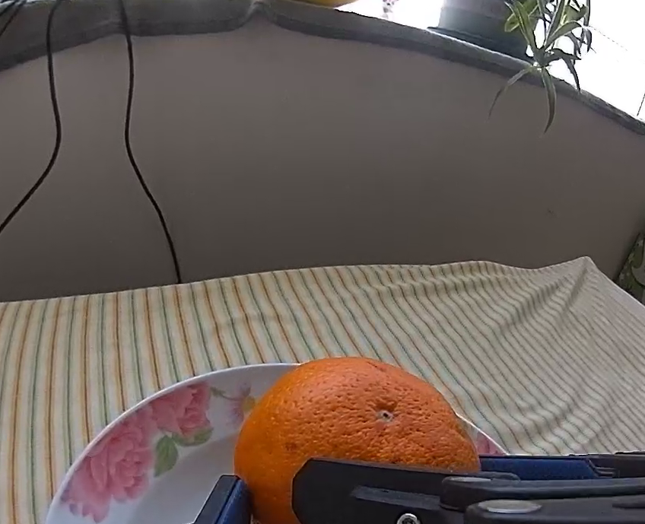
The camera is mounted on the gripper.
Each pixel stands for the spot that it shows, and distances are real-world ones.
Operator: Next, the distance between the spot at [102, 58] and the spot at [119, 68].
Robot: Somewhere around 1.8cm.
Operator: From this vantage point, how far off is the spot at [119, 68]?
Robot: Estimated at 33.6cm.
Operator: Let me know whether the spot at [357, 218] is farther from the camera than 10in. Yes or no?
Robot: Yes
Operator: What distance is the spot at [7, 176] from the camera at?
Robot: 32.6cm or so.
